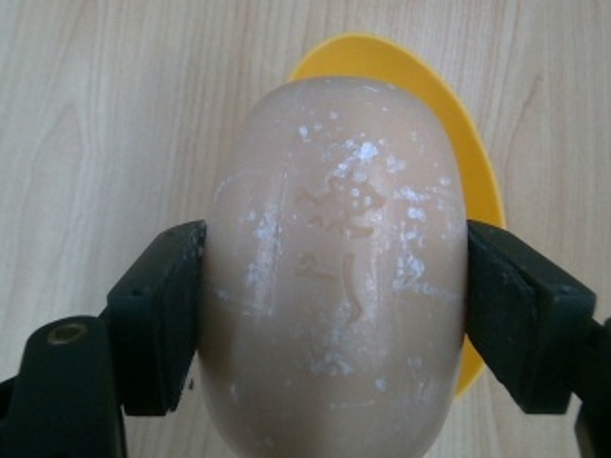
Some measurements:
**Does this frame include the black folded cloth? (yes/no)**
no

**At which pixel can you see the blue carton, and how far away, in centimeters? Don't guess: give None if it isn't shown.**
None

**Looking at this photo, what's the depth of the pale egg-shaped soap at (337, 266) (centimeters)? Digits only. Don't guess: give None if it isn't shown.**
7.2

